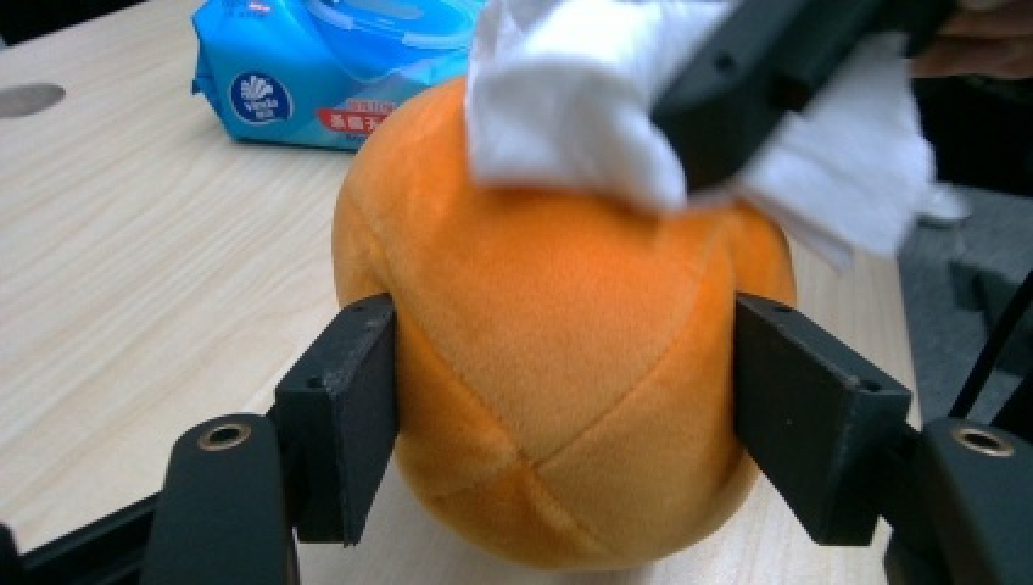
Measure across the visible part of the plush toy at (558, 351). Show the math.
Actual size: about 7.5 cm
Endpoints: (334, 254), (732, 427)
Apparent size = sqrt((732 - 334)^2 + (427 - 254)^2) = 434 px
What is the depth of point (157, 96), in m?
0.345
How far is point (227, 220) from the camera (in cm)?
25.9
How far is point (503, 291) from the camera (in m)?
0.077
